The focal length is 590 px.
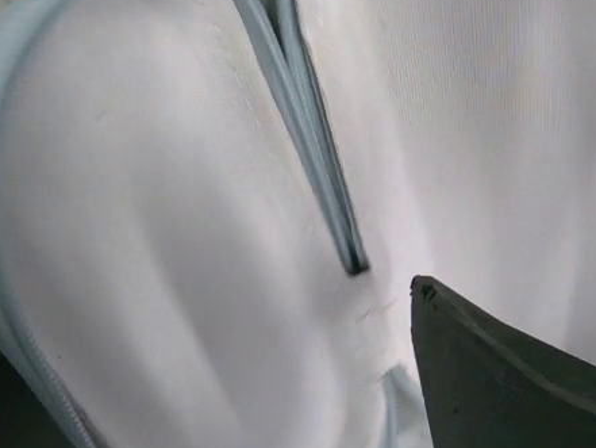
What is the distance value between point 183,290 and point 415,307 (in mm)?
59

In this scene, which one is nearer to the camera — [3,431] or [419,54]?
[3,431]

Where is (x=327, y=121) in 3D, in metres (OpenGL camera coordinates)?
(0.007, 0.025, -0.144)

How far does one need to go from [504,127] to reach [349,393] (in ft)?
0.34

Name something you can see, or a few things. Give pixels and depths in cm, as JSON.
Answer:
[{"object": "white zipped fabric pouch", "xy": [210, 205], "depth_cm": 14.4}]

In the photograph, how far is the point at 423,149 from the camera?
6.32 inches

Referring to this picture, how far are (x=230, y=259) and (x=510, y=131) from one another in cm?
8.6

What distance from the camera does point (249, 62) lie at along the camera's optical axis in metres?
0.13

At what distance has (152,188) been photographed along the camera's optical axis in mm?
135

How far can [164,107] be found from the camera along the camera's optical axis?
12.7cm

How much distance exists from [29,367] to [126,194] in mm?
46

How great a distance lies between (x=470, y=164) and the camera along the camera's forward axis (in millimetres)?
169

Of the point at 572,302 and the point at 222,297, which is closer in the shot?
the point at 222,297

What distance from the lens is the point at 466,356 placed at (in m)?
0.10

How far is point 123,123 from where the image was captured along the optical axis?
0.409 ft

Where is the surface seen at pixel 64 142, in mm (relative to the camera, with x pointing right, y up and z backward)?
(-49, 17, -121)

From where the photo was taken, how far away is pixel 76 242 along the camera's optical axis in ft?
0.43

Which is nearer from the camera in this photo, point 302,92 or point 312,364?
point 302,92
